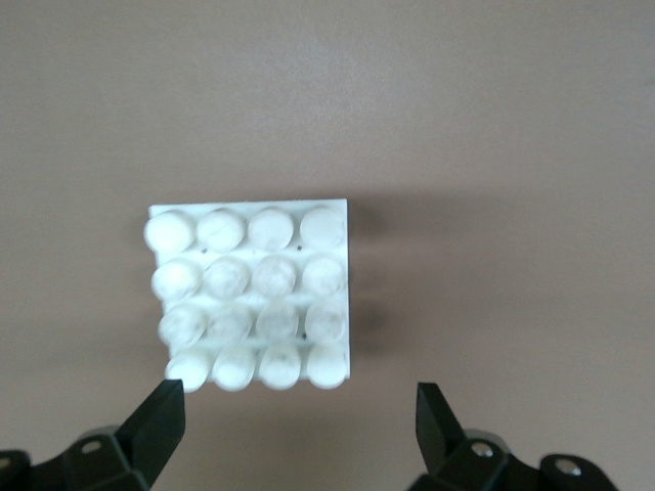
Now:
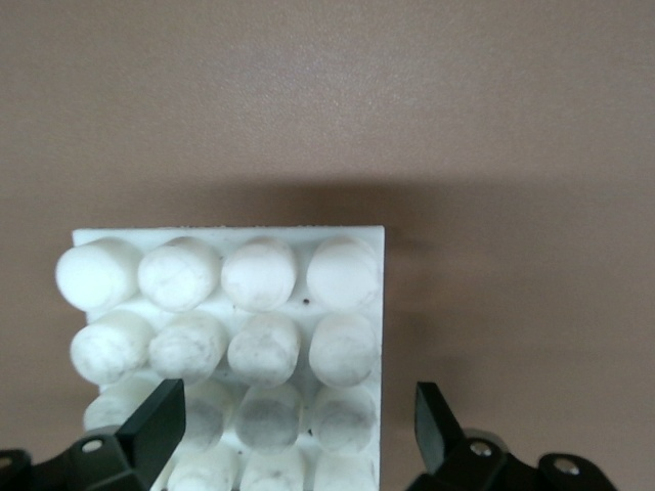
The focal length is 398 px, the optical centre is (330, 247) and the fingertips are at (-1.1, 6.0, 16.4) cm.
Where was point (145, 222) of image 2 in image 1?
[197, 200]
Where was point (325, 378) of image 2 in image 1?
[312, 291]
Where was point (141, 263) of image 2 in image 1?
[199, 223]
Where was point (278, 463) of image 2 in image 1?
[285, 349]
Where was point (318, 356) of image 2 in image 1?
[308, 278]
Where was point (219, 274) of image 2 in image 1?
[246, 229]
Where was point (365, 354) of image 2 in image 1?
[337, 274]
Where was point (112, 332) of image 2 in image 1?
[179, 267]
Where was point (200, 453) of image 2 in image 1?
[234, 345]
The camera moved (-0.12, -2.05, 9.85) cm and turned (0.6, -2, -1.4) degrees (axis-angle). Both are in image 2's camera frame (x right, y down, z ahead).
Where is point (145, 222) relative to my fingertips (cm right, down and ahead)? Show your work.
Same point in image 1: (197, 200)
Lens distortion: small
Without the rotation = (197, 200) rotated by (-0.6, 2, 1.4) degrees = (214, 202)
Parallax in x = 214 − 145 = 69 px
Pixels from centre = 214 − 330 = -116 px
Depth = (focal length × move right − pixels from centre × move ahead) / parallax = (398 × (-0.12) − (-116) × 9.85) / 69 = (-47.76 − (-1142.6)) / 69 = 1094.84 / 69 = 15.9 cm
Right of the camera = (x − centre x) × depth / focal length = (145 − 330) × 15.9 / 398 = -7.4 cm
Down from the camera = (y − centre y) × depth / focal length = (222 − 247) × 15.9 / 398 = -1.0 cm
Offset = (right, down, depth) − fingertips = (-7.4, -1.0, 15.9) − (-1.1, 6.0, 16.4) = (-6.3, -7.0, -0.5) cm
Between the fingers? no
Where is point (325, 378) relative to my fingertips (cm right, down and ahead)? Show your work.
Same point in image 1: (312, 291)
Lens distortion: small
Without the rotation = (312, 291) rotated by (-0.6, 2, 1.4) degrees = (325, 295)
Parallax in y = 295 − 378 = -83 px
Pixels from centre = 295 − 247 = 48 px
Depth = (focal length × move down − pixels from centre × move ahead) / parallax = (398 × (-2.05) − 48 × 9.85) / (-83) = (-815.9 − 472.8) / (-83) = -1288.7 / (-83) = 15.5 cm
Right of the camera = (x − centre x) × depth / focal length = (325 − 330) × 15.5 / 398 = -0.2 cm
Down from the camera = (y − centre y) × depth / focal length = (378 − 247) × 15.5 / 398 = 5.1 cm
Offset = (right, down, depth) − fingertips = (-0.2, 5.1, 15.5) − (-1.1, 6.0, 16.4) = (0.9, -0.9, -0.9) cm
Between the fingers? yes
